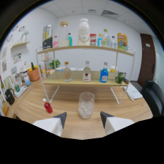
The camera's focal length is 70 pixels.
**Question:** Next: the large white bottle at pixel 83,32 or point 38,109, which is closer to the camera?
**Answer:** large white bottle at pixel 83,32

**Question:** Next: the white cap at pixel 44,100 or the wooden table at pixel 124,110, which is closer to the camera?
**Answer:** white cap

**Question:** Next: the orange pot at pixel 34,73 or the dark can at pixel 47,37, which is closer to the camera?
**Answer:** dark can

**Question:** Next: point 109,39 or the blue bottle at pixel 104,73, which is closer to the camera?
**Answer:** point 109,39

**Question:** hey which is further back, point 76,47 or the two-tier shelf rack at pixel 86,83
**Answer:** two-tier shelf rack at pixel 86,83

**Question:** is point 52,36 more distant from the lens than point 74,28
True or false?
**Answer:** False.

